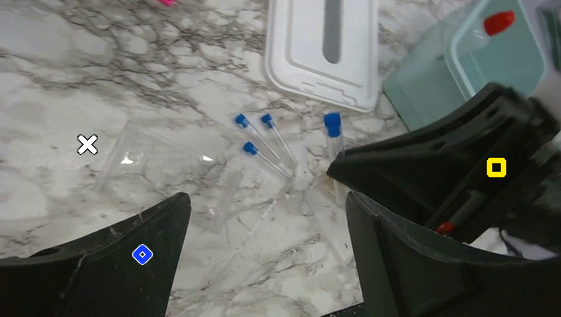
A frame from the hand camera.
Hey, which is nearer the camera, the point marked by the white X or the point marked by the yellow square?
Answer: point marked by the yellow square
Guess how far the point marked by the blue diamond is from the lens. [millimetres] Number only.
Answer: 96
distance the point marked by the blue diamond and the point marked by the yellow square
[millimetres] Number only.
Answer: 180
